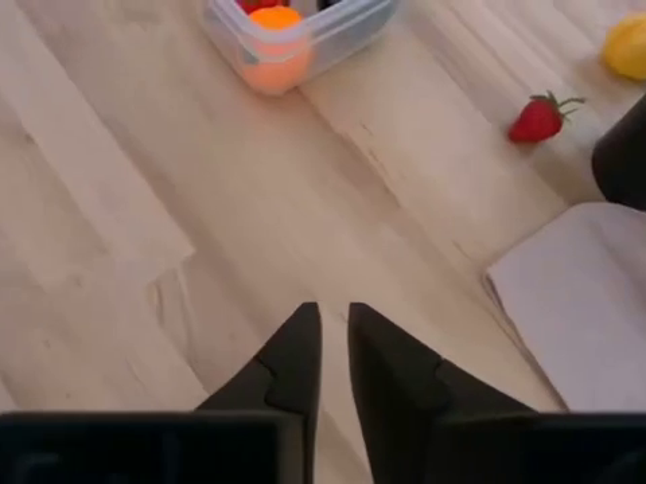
> Could you estimate how far point (x=565, y=90) is from the camera? (in metres)
0.387
> Tell me how far into the scene point (x=571, y=108) sits, measured from the camera. (in metres)
0.382
> Quick one: depth of point (x=74, y=32)? (in metres)
0.326
> Is the separation between point (x=171, y=49) and the camera under 0.7 metres? (yes/no)
Yes
> Under 0.69 metres from the camera, point (x=287, y=262)? (yes/no)
Yes
> Report the depth value at point (x=524, y=214). (in metres)
0.343
> Given 0.1 metres, is point (x=294, y=331) nearer the camera than that? (yes/no)
Yes
